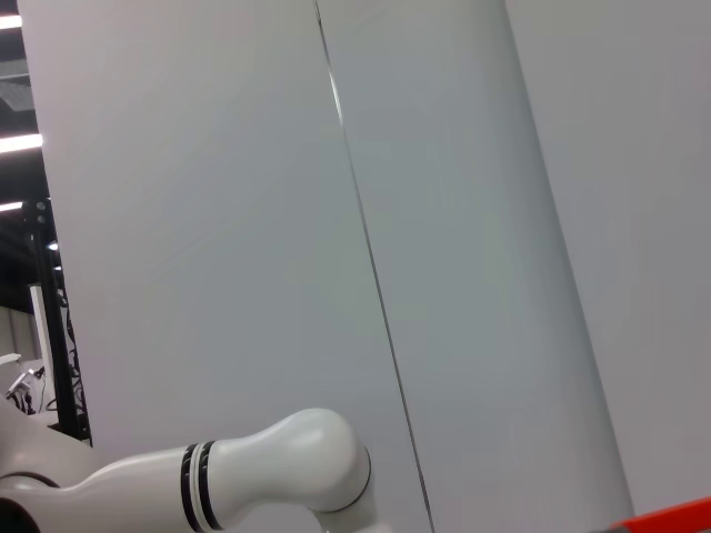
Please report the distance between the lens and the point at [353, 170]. ~92.2cm
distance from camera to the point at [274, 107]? ~93.0cm
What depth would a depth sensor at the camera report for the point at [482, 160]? ~93.4cm
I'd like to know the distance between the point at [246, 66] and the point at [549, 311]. ~53.4cm
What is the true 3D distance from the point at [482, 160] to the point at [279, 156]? ~28.0cm
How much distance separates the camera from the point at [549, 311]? ~90.9cm
